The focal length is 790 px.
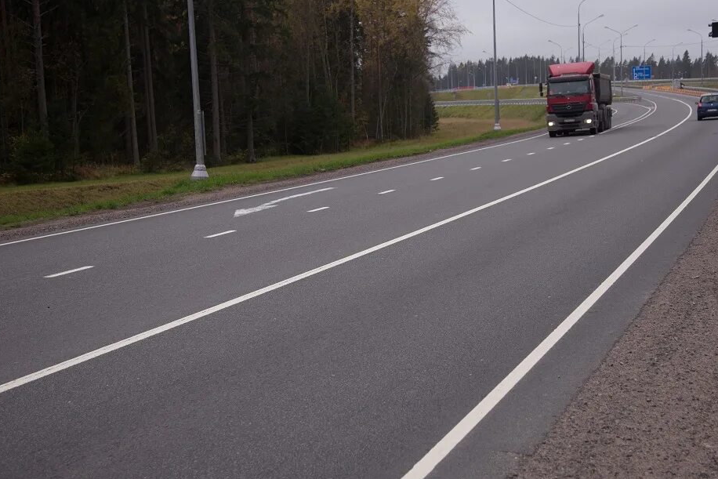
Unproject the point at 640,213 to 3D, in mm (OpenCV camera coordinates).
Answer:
(5109, -469, 14093)

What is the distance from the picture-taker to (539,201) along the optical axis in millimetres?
16321

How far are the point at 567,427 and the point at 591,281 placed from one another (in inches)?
174

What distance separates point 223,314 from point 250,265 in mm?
2604

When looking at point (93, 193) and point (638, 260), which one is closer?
point (638, 260)

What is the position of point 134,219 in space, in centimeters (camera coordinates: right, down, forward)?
(-472, -43, 1693)

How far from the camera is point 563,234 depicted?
12270 mm

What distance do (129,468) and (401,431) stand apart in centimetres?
167

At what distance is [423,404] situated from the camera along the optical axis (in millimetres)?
5566

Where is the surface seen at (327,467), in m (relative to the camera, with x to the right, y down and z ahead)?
(-0.18, 1.33, 4.63)

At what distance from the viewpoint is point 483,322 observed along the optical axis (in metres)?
7.60

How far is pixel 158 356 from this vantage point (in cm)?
688

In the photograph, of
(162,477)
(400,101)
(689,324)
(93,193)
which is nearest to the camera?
(162,477)

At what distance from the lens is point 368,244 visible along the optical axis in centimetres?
1198

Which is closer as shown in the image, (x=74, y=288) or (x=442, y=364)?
(x=442, y=364)

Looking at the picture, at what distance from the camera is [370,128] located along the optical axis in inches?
2604

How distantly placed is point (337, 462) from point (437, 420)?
0.87 m

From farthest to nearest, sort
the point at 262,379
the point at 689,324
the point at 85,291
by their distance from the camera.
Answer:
the point at 85,291 > the point at 689,324 > the point at 262,379

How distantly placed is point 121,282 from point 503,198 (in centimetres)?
930

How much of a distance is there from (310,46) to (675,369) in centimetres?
5422

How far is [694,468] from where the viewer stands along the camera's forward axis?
4.42m

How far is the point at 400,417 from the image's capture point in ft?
17.5

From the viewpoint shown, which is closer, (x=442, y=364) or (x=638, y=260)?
(x=442, y=364)
